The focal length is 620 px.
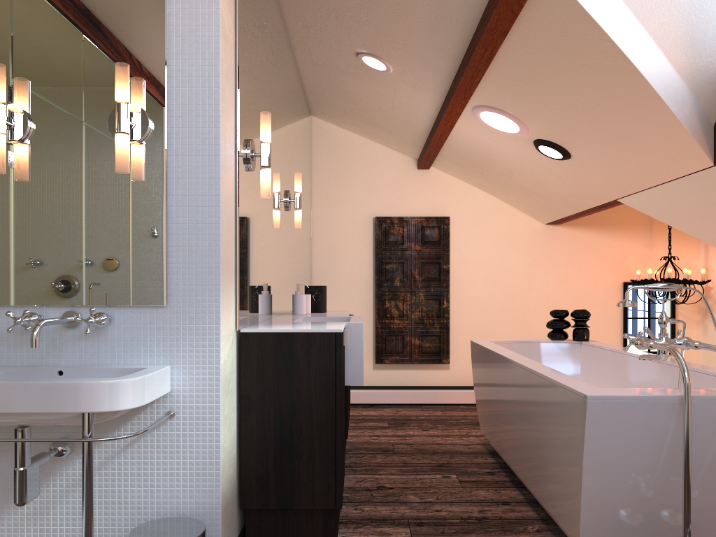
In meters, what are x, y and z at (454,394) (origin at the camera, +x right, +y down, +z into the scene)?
(0.81, 0.84, 5.20)

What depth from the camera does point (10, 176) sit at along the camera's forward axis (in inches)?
76.8

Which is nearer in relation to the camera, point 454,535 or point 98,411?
point 98,411

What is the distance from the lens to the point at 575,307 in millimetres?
5420

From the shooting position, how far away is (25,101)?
1.96m

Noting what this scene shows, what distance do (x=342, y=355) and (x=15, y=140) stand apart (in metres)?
1.31

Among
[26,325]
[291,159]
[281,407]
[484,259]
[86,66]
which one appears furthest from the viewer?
[484,259]

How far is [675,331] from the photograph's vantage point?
212 inches

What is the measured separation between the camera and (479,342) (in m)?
3.85

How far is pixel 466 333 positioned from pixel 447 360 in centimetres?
29

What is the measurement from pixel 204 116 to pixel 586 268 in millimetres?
4264

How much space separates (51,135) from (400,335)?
3775mm

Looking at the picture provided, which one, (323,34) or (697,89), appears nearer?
(697,89)

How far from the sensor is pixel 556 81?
2848 mm

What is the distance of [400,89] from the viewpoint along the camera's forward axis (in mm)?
3865

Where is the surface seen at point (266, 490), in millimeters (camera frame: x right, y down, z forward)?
(-330, 712, 2237)

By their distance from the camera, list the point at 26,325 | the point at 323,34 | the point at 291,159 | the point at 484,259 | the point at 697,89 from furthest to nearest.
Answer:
the point at 484,259 → the point at 291,159 → the point at 323,34 → the point at 697,89 → the point at 26,325

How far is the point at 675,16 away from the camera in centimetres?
245

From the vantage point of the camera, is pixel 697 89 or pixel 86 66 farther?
pixel 697 89

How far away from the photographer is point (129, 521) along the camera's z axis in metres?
1.99

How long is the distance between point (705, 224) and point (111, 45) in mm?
2907

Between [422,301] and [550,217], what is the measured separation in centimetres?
127

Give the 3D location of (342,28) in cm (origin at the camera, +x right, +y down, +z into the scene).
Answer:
(-8, -142, 333)
